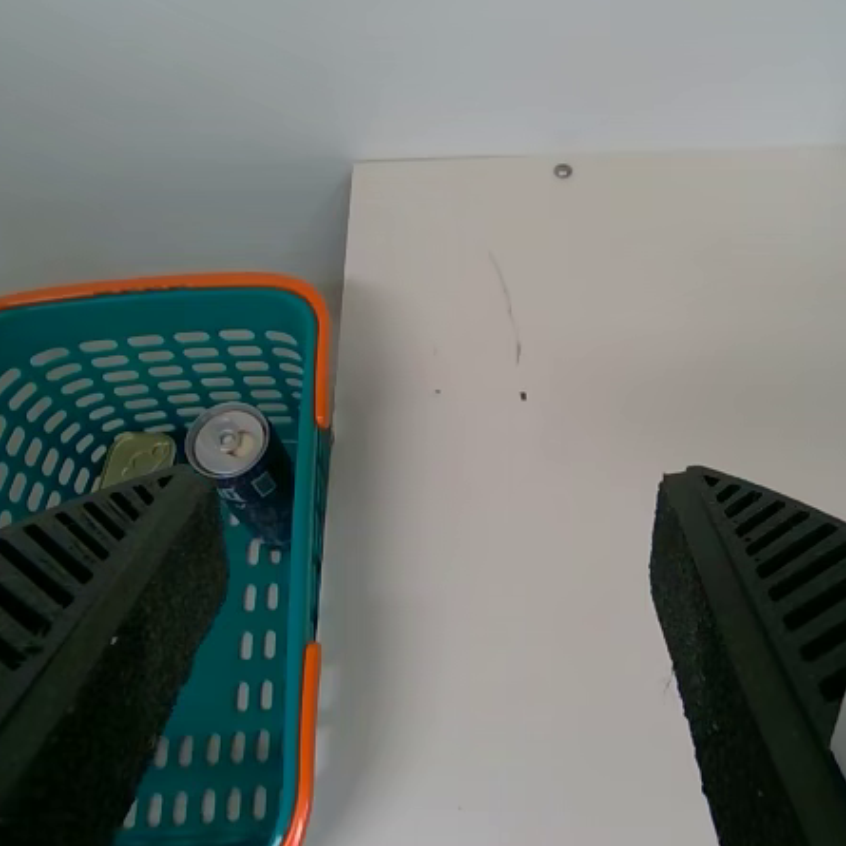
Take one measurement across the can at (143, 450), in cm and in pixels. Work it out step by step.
Actual size: about 5.7 cm
Edge pixels: (105, 463), (172, 441)
Size in the image = sqrt((172 - 105)^2 + (463 - 441)^2) = 71 px
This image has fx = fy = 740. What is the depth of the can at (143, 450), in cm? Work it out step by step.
Distance = focal length * actual size / size in the image = 740 * 5.7 / 71 = 59.4 cm
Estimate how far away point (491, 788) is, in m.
0.396
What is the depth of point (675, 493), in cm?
11.1
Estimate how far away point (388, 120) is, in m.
0.575
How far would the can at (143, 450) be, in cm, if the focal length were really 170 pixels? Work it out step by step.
Distance = focal length * actual size / size in the image = 170 * 5.7 / 71 = 13.6 cm
